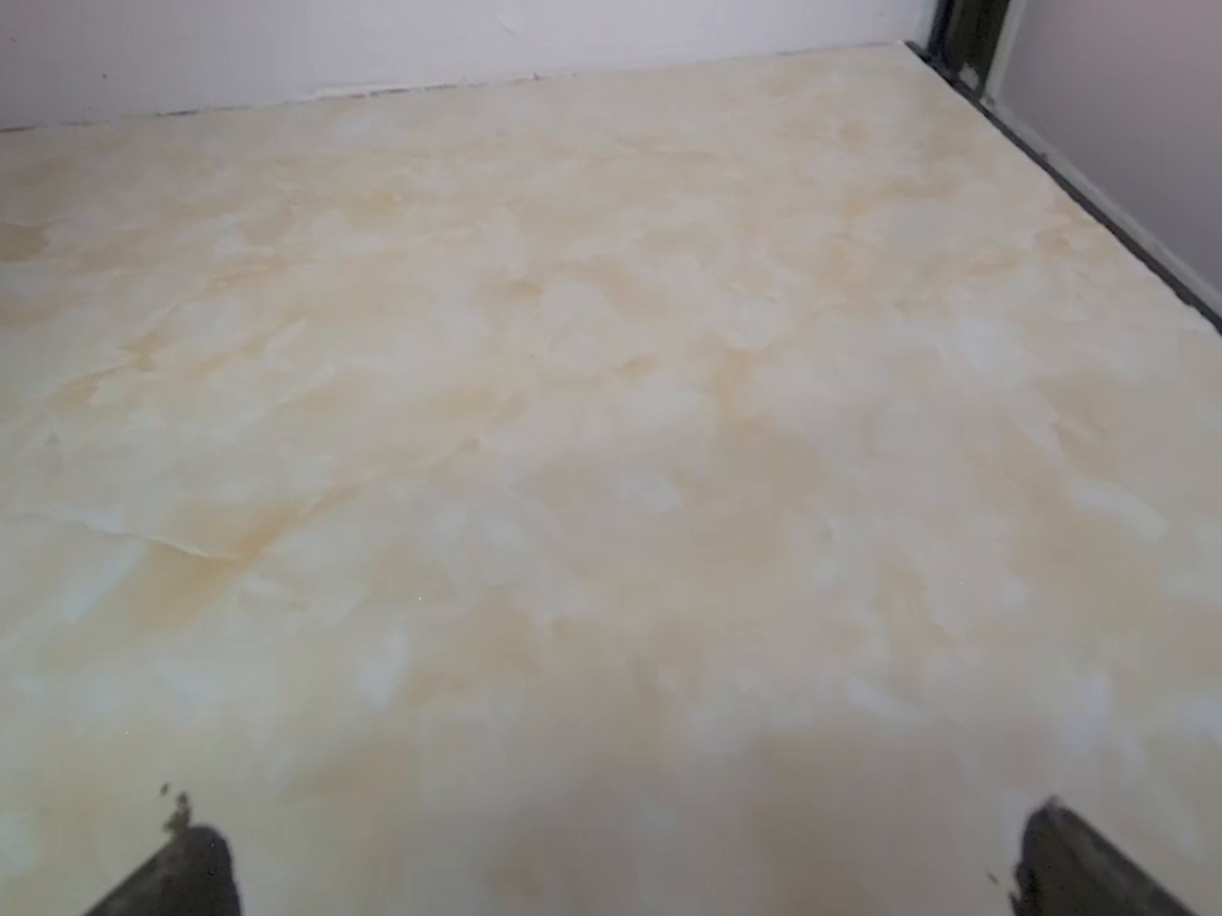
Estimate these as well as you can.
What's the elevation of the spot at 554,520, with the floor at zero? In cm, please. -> 0.0
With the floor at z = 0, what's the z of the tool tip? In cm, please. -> 7.3
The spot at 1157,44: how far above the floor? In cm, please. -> 2.8
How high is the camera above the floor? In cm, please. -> 17.5
